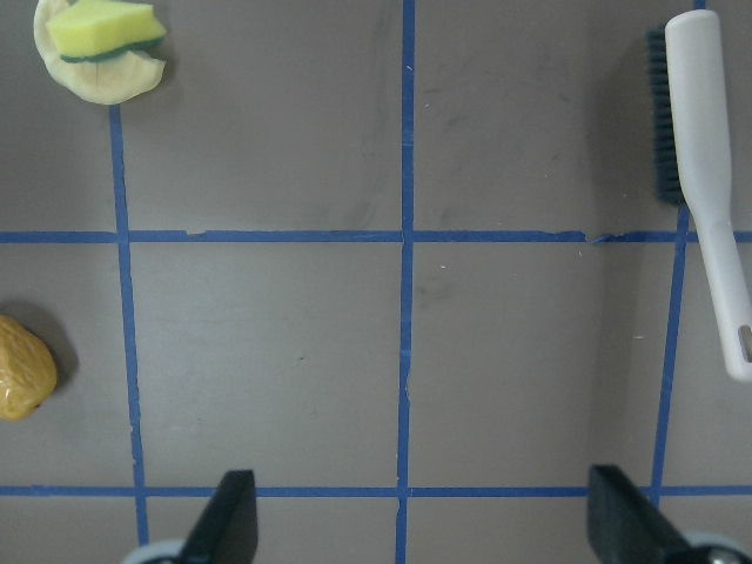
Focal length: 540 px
<question>Can you see if the cream plastic handle located at (693, 32) is left of the fingertips? (Y/N)</question>
<answer>N</answer>
<question>Robot self-check: advance 0.3 m in gripper direction; still short of the cream plastic handle located at (693, 32)? (Y/N)</question>
<answer>N</answer>
